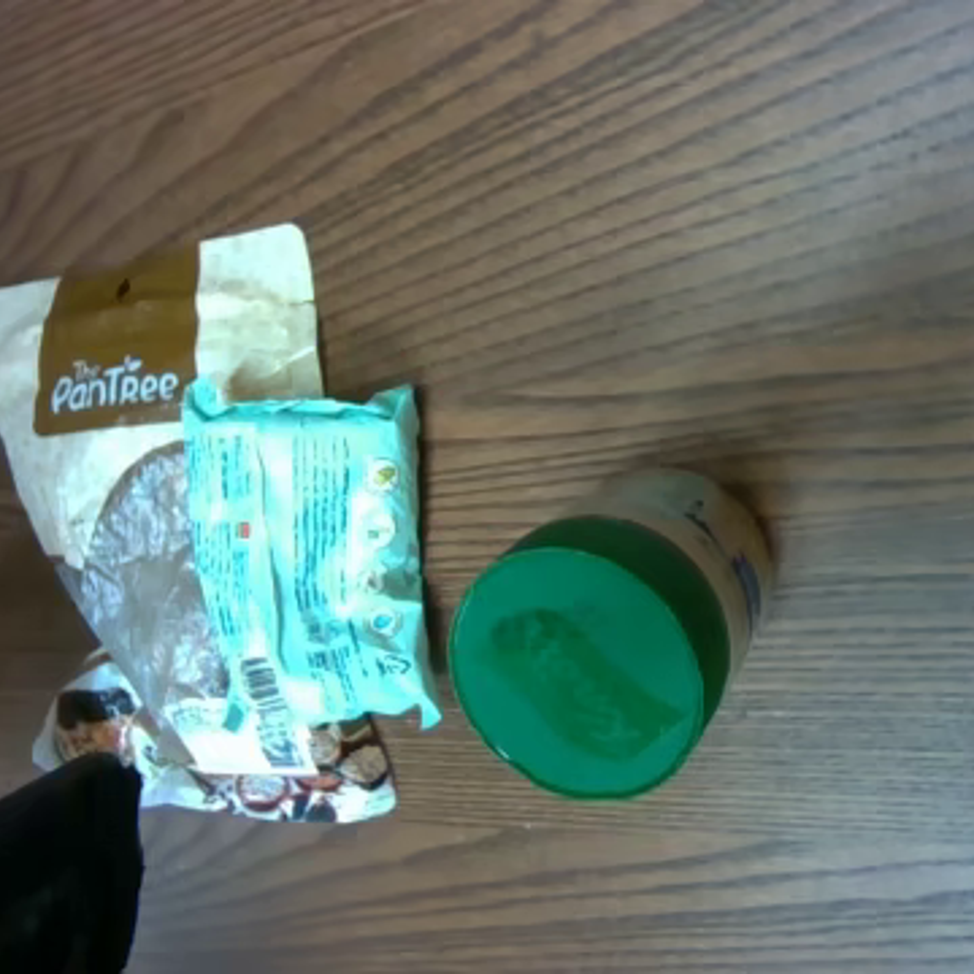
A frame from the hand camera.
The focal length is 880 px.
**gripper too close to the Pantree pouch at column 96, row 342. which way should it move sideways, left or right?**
right

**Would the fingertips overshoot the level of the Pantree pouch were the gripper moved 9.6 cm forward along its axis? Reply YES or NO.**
NO

